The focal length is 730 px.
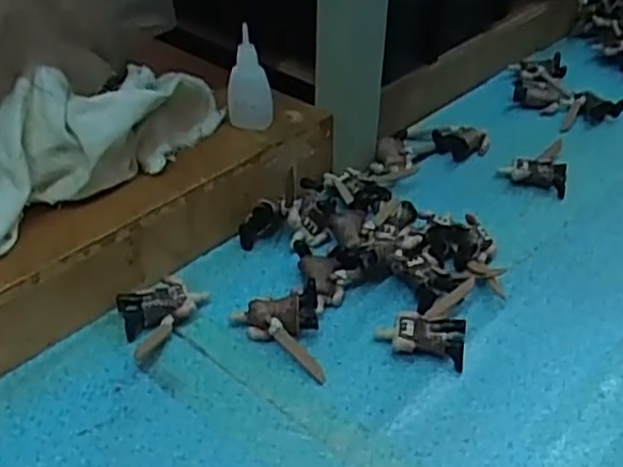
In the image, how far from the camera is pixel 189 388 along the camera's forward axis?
0.456 metres

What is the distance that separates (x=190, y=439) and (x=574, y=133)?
0.506m

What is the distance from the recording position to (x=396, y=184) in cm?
62.6

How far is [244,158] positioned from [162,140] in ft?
0.207

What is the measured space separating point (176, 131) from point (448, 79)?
1.069 feet

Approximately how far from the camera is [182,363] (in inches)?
18.55

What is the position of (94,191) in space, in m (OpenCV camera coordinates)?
(-0.146, -0.028, 0.500)

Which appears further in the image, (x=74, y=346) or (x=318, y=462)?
(x=74, y=346)

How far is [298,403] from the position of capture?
0.450m

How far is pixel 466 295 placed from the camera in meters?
0.524

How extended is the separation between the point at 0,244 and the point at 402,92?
0.409m

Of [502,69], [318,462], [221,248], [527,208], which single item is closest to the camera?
[318,462]

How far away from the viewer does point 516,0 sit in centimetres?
79.8

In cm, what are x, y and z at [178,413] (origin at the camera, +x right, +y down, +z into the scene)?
(-8.0, 10.8, 44.0)

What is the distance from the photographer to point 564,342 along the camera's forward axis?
500 mm

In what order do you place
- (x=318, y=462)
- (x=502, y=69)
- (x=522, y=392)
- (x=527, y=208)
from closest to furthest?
1. (x=318, y=462)
2. (x=522, y=392)
3. (x=527, y=208)
4. (x=502, y=69)

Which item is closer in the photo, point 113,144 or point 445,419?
point 445,419

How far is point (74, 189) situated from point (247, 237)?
0.135 m

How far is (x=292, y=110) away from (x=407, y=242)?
0.165m

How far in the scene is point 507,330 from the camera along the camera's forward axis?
506 millimetres

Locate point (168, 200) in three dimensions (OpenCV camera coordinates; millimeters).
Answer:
(-99, -23, 511)

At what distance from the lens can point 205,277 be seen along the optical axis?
538 mm

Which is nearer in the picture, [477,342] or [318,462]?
[318,462]
